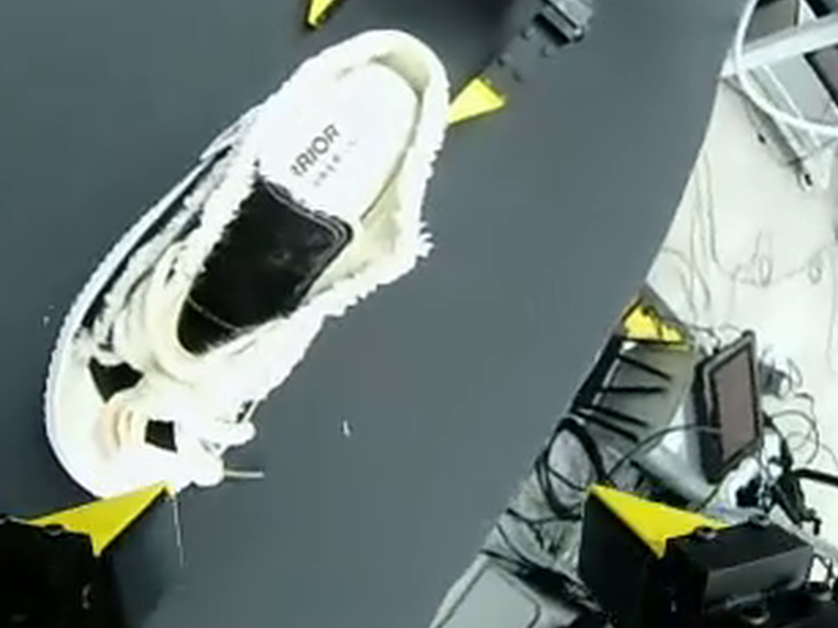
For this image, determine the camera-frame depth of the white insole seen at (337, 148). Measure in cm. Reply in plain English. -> The camera is separated from the white insole seen at (337, 148) by 27.2 centimeters.
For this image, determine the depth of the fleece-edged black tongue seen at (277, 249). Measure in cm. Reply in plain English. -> The camera is separated from the fleece-edged black tongue seen at (277, 249) by 19.7 centimeters.
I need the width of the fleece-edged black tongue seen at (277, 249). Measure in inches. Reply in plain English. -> The fleece-edged black tongue seen at (277, 249) measures 1.4 inches across.
